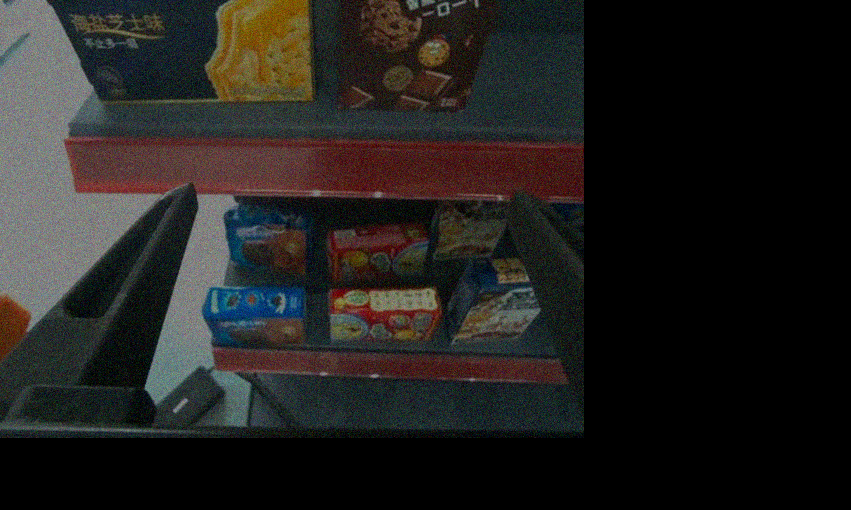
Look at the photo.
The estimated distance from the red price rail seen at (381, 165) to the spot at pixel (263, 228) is 35.1 cm.
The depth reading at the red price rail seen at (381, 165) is 26.8 cm.
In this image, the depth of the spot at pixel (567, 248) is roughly 9.7 cm.
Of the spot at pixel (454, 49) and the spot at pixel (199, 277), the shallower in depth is the spot at pixel (454, 49).
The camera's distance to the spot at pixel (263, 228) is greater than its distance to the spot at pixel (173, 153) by 31.7 cm.
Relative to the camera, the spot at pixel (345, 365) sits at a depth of 57.5 cm.
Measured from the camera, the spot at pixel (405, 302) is 51.6 cm away.
